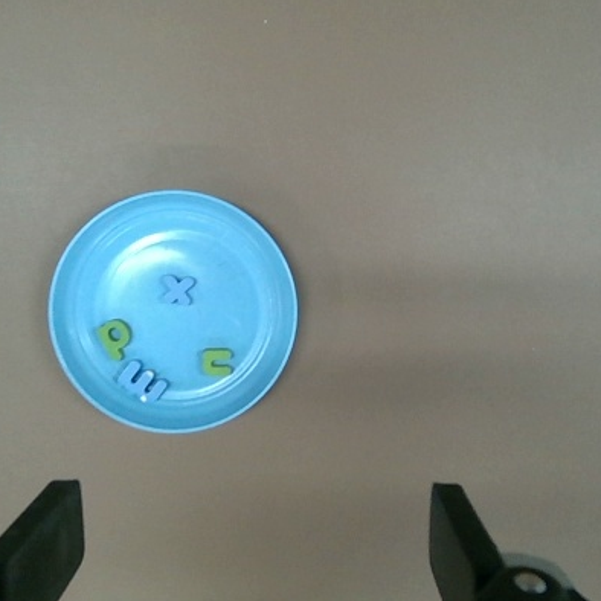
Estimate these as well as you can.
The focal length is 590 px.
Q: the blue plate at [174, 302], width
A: About 19.8 cm across.
